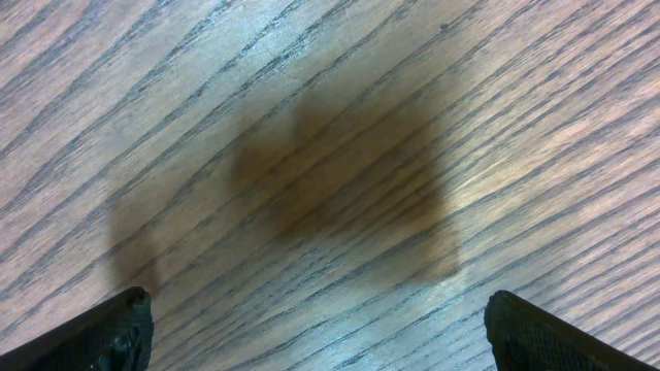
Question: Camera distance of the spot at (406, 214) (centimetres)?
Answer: 10.4

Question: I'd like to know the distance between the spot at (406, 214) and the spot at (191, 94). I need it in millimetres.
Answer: 73

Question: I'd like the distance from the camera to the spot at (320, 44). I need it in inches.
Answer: 3.6

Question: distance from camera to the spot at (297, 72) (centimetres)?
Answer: 9.4

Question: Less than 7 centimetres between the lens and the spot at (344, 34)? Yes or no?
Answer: No.

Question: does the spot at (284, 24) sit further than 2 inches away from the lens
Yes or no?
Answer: Yes.

